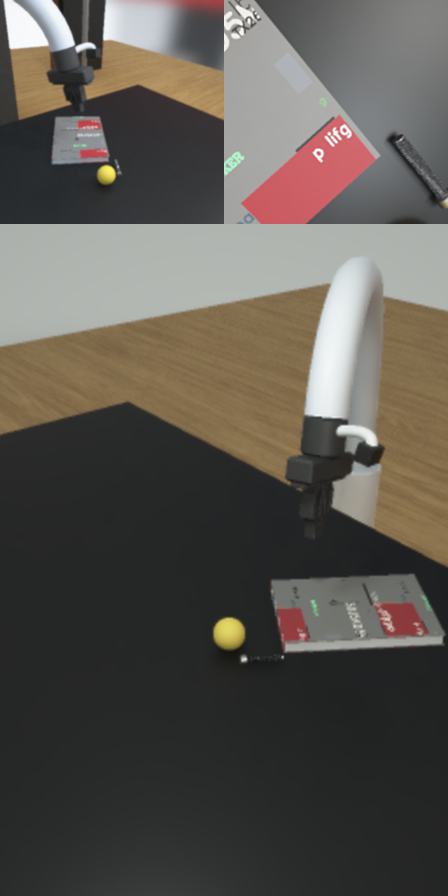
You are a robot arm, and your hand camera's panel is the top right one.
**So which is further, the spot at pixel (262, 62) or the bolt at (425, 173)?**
the bolt at (425, 173)

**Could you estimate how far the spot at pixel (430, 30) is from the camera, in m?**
0.274 metres

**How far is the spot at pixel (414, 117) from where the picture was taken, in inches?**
10.8 inches

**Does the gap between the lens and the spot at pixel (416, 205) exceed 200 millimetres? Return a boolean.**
true

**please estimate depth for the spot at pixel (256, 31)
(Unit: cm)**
22.8 centimetres

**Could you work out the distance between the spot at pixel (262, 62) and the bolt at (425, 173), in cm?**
11.8 centimetres

